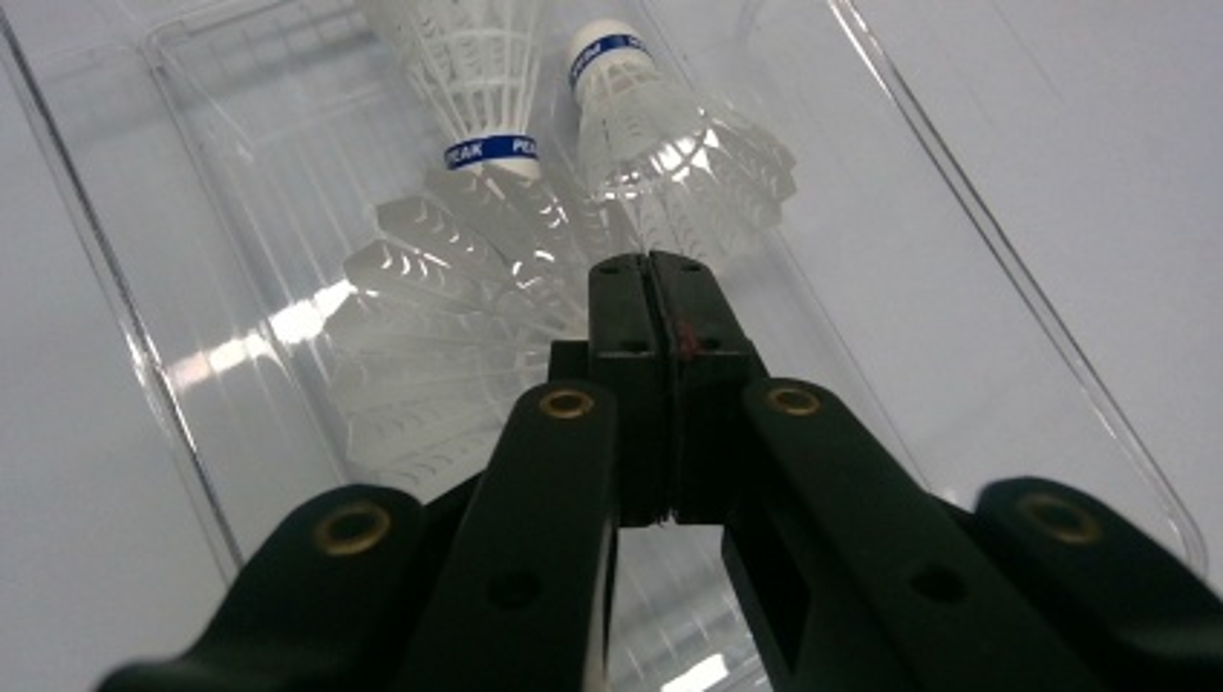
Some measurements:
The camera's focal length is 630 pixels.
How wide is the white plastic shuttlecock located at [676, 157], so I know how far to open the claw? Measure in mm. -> That'd be about 32 millimeters.
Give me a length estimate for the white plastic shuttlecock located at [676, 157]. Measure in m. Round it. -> About 0.07 meters, I think.
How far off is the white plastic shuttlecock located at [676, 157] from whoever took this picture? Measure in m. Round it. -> Depth: 0.16 meters.
